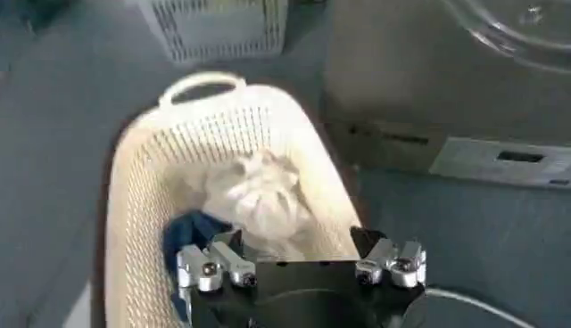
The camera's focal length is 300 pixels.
[INFO] real distance pixel [513, 199] to pixel [454, 264]: 18.4 cm.
[INFO] pixel [513, 199] camera distance: 54.0 cm.
[INFO] measured distance pixel [477, 296] to pixel [452, 284]: 3.7 cm.
[INFO] pixel [452, 284] depth estimate: 46.4 cm.
[INFO] proximity winner pixel [477, 296] vs pixel [443, 222]: Pixel [477, 296].
